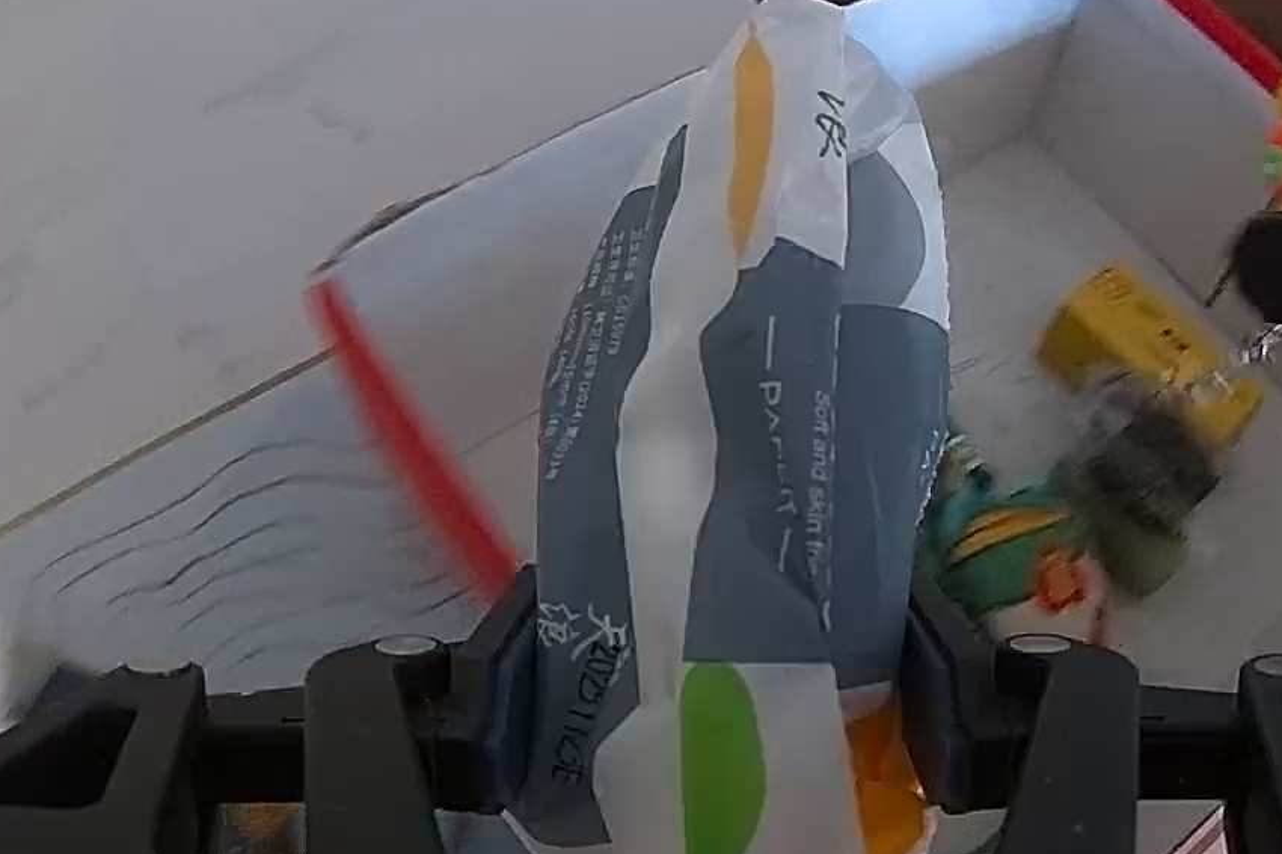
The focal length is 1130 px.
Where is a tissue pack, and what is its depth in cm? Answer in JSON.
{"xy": [750, 465], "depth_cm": 10.5}
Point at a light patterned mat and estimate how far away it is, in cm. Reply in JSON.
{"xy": [204, 525], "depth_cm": 32.4}
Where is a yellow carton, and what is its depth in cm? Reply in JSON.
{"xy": [1150, 344], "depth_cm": 34.5}
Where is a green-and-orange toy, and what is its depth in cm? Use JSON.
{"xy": [1014, 548], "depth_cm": 27.3}
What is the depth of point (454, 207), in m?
0.27
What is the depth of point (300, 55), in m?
0.44
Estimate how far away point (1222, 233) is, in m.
0.37
